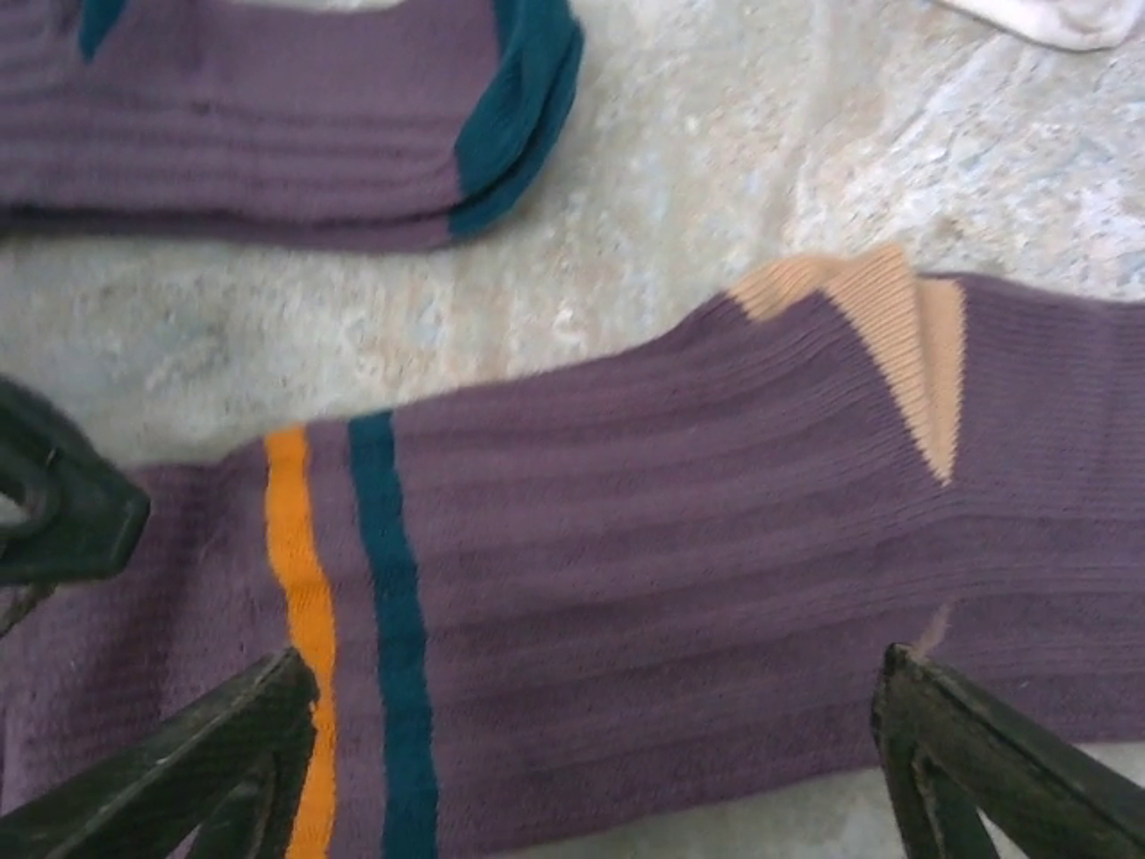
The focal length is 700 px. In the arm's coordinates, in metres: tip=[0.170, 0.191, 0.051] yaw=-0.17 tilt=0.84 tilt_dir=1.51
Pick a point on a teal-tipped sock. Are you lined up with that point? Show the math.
Teal-tipped sock: at (269, 126)
Going straight down, the gripper lands at: (617, 691)
Gap right in the picture ~ -0.089 m
Gap up in the picture ~ 0.140 m
Picture right, in the arm's axes = (cos(yaw), sin(yaw)) = (cos(-0.17), sin(-0.17)) = (0.986, -0.169)
Picture up, in the arm's axes = (-sin(yaw), cos(yaw)) = (0.169, 0.986)
Move = gap right * picture right + gap up * picture up = -0.089 * (0.986, -0.169) + 0.140 * (0.169, 0.986) = (-0.064, 0.153) m
Goal = tip + move = (0.170, 0.191) + (-0.064, 0.153) = (0.106, 0.344) m
Length of the move = sqrt((-0.064)**2 + 0.153**2) = 0.166 m
Lined up (within 0.02 m)? 0.166 >= 0.02, so no
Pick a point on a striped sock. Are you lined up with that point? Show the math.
Striped sock: at (680, 591)
Going straight down, the gripper lands at: (617, 691)
Gap right in the picture ~ 0.012 m
Gap up in the picture ~ 0.018 m
Picture right, in the arm's axes = (cos(yaw), sin(yaw)) = (cos(-0.17), sin(-0.17)) = (0.986, -0.169)
Picture up, in the arm's axes = (-sin(yaw), cos(yaw)) = (0.169, 0.986)
Move = gap right * picture right + gap up * picture up = 0.012 * (0.986, -0.169) + 0.018 * (0.169, 0.986) = (0.015, 0.016) m
Goal = tip + move = (0.170, 0.191) + (0.015, 0.016) = (0.185, 0.207) m
Length of the move = sqrt(0.015**2 + 0.016**2) = 0.022 m
Lined up (within 0.02 m)? 0.022 >= 0.02, so no
